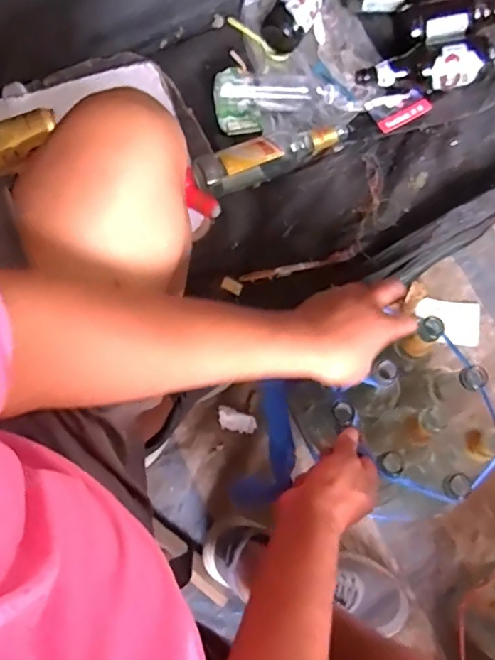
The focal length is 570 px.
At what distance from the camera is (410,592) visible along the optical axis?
787mm

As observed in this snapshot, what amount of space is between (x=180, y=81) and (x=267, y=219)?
307 mm

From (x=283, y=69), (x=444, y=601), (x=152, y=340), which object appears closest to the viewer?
(x=152, y=340)

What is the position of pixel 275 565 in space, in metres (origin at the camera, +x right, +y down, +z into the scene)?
(0.023, 0.196, 0.474)

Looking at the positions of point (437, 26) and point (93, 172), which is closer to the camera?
point (93, 172)

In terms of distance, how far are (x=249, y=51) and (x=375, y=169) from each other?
1.021ft

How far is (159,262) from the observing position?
0.458 meters

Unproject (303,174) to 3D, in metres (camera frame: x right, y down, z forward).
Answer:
(0.094, -0.263, 0.952)

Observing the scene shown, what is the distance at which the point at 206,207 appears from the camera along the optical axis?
0.898 meters

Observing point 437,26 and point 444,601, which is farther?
point 437,26

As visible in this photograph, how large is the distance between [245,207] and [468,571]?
645 millimetres

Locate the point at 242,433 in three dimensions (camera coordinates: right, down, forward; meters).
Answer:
(-0.007, 0.154, 0.853)

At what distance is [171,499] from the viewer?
834 millimetres

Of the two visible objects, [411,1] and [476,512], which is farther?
[411,1]

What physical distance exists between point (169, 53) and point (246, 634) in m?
0.924

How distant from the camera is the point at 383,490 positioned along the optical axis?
25.89 inches

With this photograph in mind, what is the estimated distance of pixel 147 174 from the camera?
428 millimetres

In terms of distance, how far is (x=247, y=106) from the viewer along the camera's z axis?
956 mm

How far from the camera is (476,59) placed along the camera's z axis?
920 millimetres

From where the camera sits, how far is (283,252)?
0.916 metres

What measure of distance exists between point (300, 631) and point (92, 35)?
3.048 feet

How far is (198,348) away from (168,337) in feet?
0.089

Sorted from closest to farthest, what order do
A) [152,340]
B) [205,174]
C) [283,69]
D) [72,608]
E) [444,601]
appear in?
[72,608], [152,340], [444,601], [205,174], [283,69]
